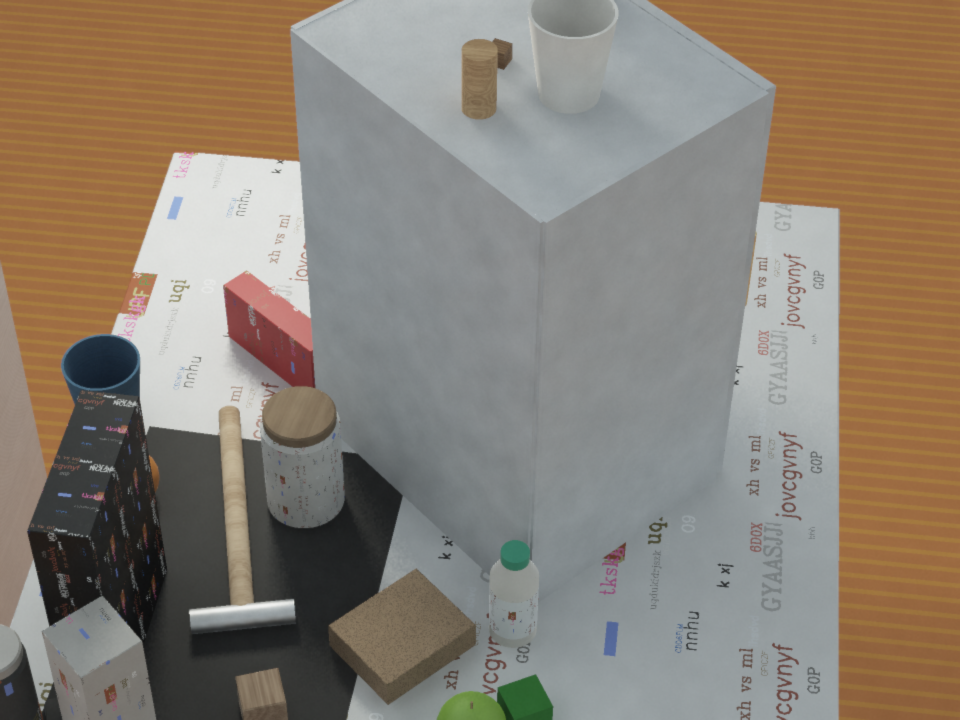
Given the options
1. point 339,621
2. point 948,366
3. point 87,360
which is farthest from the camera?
point 948,366

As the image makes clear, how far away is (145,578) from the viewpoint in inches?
85.29

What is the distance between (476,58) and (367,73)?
139 millimetres

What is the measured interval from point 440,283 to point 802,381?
618mm

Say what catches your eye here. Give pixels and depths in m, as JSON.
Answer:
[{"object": "cube", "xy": [261, 696], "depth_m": 2.093}, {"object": "cylinder", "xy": [479, 79], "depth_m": 1.892}]

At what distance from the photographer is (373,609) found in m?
2.180

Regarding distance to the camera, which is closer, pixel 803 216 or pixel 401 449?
pixel 401 449

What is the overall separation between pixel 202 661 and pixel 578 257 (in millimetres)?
627

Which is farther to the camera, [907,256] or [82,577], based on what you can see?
[907,256]

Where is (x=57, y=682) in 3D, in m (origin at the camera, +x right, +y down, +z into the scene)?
(-0.408, 0.311, 2.002)

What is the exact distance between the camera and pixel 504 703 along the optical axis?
6.877 ft

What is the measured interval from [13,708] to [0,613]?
112.2 centimetres

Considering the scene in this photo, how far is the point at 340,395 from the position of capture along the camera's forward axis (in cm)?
234.0

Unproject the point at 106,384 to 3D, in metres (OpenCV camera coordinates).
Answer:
(-0.432, 0.028, 2.398)

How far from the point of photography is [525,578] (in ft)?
6.969

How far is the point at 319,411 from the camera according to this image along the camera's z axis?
222.3 centimetres

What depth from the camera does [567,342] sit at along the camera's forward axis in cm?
196.7

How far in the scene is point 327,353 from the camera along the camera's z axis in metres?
2.313
